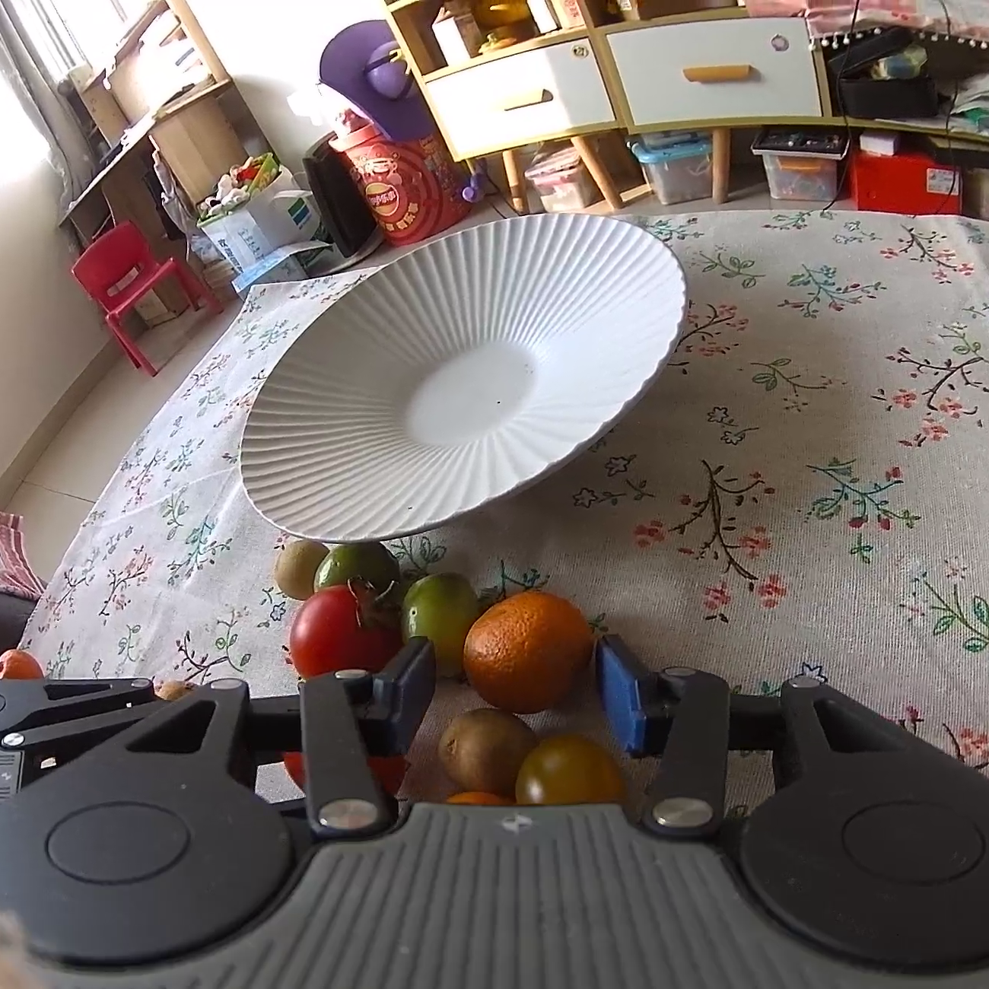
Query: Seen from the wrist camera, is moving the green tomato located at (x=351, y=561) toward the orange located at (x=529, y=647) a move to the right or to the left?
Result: right
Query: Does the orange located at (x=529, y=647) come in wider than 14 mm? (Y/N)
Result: Y
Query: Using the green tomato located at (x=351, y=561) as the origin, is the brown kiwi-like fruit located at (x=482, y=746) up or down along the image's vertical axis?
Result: down
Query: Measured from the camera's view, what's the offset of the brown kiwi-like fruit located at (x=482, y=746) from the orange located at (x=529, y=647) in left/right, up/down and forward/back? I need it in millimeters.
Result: 12 to the left, 27 down, 5 back
